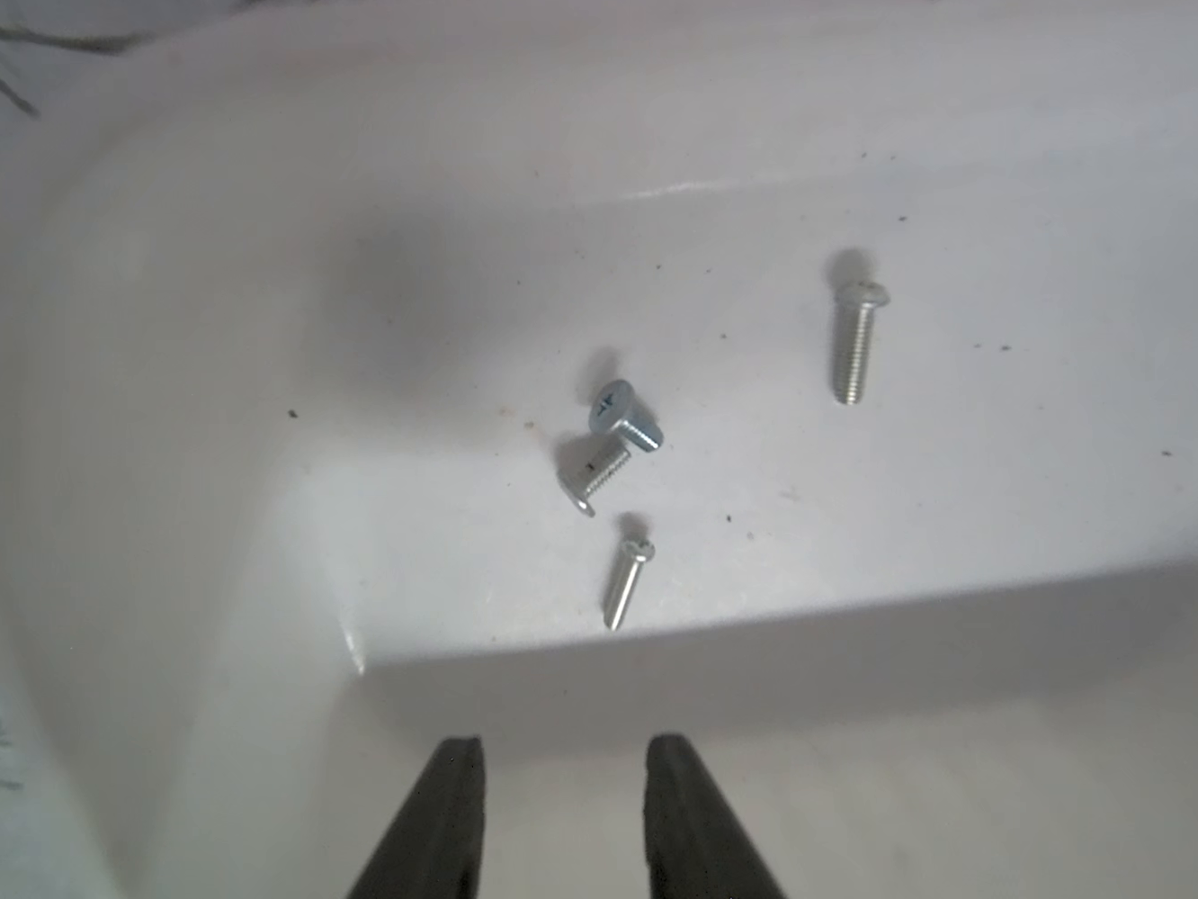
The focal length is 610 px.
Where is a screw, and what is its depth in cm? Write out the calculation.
Pixel: (860, 298)
Edges: (860, 401), (862, 281)
Span in the image = √((862 - 860)² + (401 - 281)²) = 120 px
Real span ≈ 2.2 cm
Depth = focal length × real span / span in the image = 610 × 2.2 / 120 = 11.2 cm
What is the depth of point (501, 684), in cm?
14.1
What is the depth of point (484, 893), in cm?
13.6
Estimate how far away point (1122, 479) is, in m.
0.131
